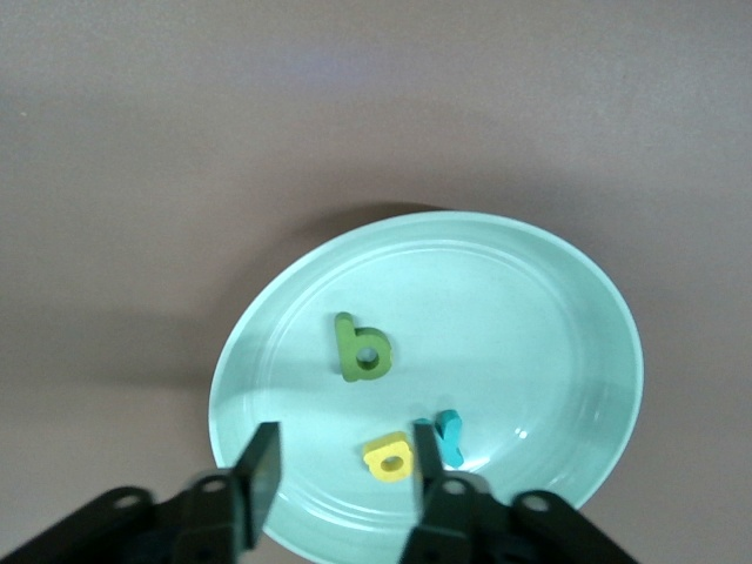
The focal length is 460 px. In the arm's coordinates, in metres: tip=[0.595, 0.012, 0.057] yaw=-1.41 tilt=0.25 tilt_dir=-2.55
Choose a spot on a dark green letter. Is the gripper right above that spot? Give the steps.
Dark green letter: pixel (361, 348)
Spot straight below the gripper: (343, 377)
Error right in the image ≈ 0.009 m
Error up in the image ≈ 0.013 m
Image right, in the arm's axes = (cos(yaw), sin(yaw)) = (cos(-1.41), sin(-1.41)) = (0.160, -0.987)
Image up, in the arm's axes = (-sin(yaw), cos(yaw)) = (0.987, 0.160)
Move = error right * image right + error up * image up = 0.009 * (0.160, -0.987) + 0.013 * (0.987, 0.160) = (0.014, -0.007) m
New position = tip + move = (0.595, 0.012) + (0.014, -0.007) = (0.609, 0.005) m
Distance to move = sqrt(0.014^2 + (-0.007)^2) = 0.016 m
Lined up (within 0.02 m)? 0.016 < 0.02, so yes
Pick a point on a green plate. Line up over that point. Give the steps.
Green plate: pixel (554, 319)
Spot straight below the gripper: (343, 377)
Error right in the image ≈ 0.100 m
Error up in the image ≈ 0.024 m
Image right, in the arm's axes = (cos(yaw), sin(yaw)) = (cos(-1.41), sin(-1.41)) = (0.160, -0.987)
Image up, in the arm's axes = (-sin(yaw), cos(yaw)) = (0.987, 0.160)
Move = error right * image right + error up * image up = 0.100 * (0.160, -0.987) + 0.024 * (0.987, 0.160) = (0.040, -0.095) m
New position = tip + move = (0.595, 0.012) + (0.040, -0.095) = (0.635, -0.083) m
Distance to move = sqrt(0.040^2 + (-0.095)^2) = 0.103 m
Lined up before moving (within 0.02 m)? 0.103 >= 0.02, so no
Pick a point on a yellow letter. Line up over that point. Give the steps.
Yellow letter: pixel (388, 456)
Spot straight below the gripper: (343, 377)
Error right in the image ≈ 0.021 m
Error up in the image ≈ -0.049 m
Image right, in the arm's axes = (cos(yaw), sin(yaw)) = (cos(-1.41), sin(-1.41)) = (0.160, -0.987)
Image up, in the arm's axes = (-sin(yaw), cos(yaw)) = (0.987, 0.160)
Move = error right * image right + error up * image up = 0.021 * (0.160, -0.987) + (-0.049) * (0.987, 0.160) = (-0.045, -0.029) m
New position = tip + move = (0.595, 0.012) + (-0.045, -0.029) = (0.550, -0.017) m
Distance to move = sqrt((-0.045)^2 + (-0.029)^2) = 0.054 m
Lined up before moving (within 0.02 m)? 0.054 >= 0.02, so no
